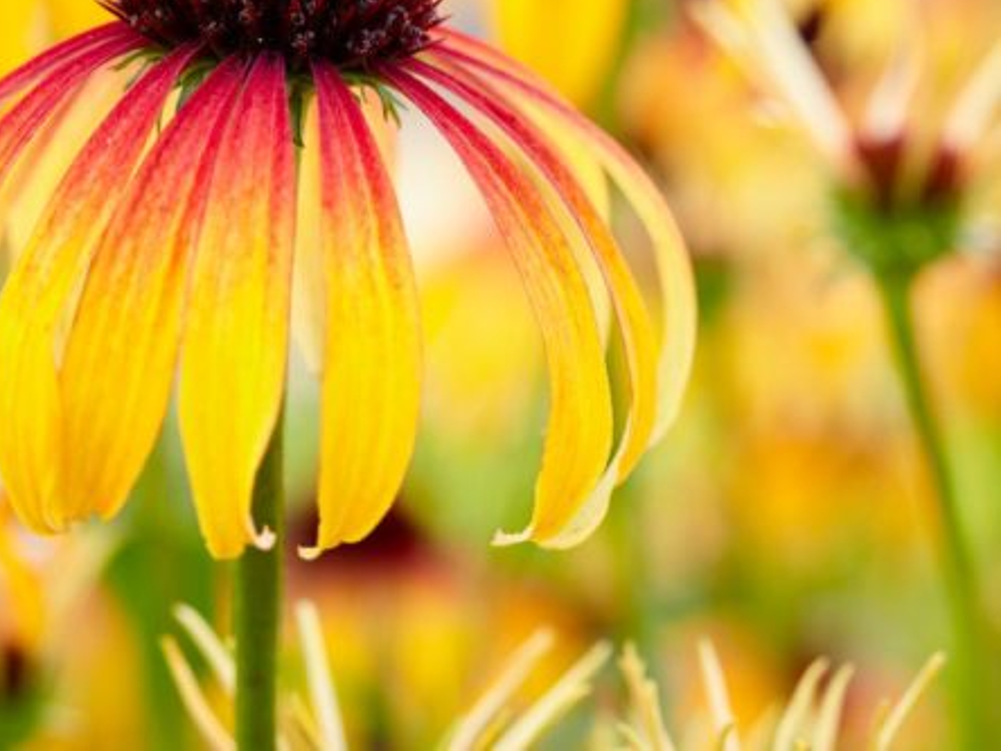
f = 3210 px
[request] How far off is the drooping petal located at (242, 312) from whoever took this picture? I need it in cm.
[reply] 25.7cm.
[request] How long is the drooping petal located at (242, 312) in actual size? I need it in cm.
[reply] 4.0cm.
